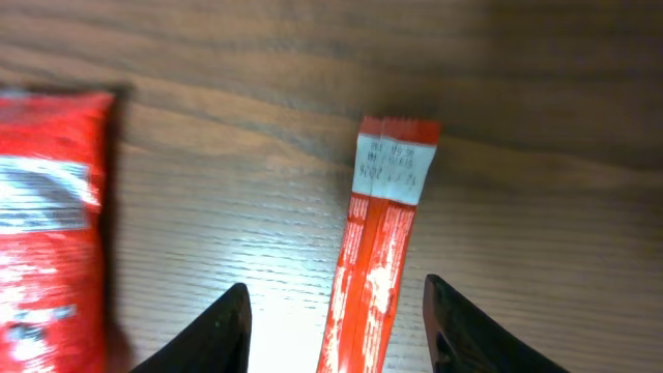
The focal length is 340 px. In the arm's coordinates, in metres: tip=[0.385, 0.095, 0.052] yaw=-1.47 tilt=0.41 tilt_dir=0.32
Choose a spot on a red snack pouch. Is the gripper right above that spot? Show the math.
Red snack pouch: at (397, 141)
Going straight down, the gripper lands at: (339, 263)
Offset right in the image ≈ 0.023 m
Offset up in the image ≈ 0.052 m
Image right, in the arm's axes = (cos(yaw), sin(yaw)) = (cos(-1.47), sin(-1.47)) = (0.101, -0.995)
Image up, in the arm's axes = (-sin(yaw), cos(yaw)) = (0.995, 0.101)
Move = offset right · image right + offset up · image up = 0.023 · (0.101, -0.995) + 0.052 · (0.995, 0.101) = (0.054, -0.018) m
New position = tip + move = (0.385, 0.095) + (0.054, -0.018) = (0.439, 0.077) m
Distance to move = √(0.054² + (-0.018)²) = 0.057 m
Lined up (within 0.02 m)? 0.057 ≥ 0.02, so no
